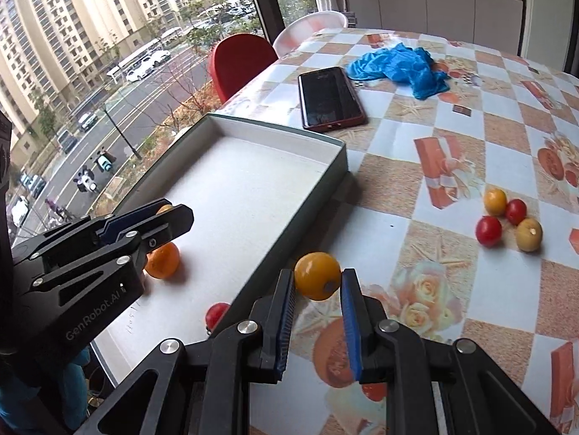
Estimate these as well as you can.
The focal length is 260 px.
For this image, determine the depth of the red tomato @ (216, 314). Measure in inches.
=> 6.2 in
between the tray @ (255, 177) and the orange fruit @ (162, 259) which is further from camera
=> The tray
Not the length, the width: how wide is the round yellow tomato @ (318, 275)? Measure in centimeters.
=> 2.2 cm
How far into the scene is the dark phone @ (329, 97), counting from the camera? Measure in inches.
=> 12.6 in
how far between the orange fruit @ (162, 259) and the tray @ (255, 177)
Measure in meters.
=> 0.126 m
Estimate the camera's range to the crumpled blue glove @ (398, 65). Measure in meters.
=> 0.316 m
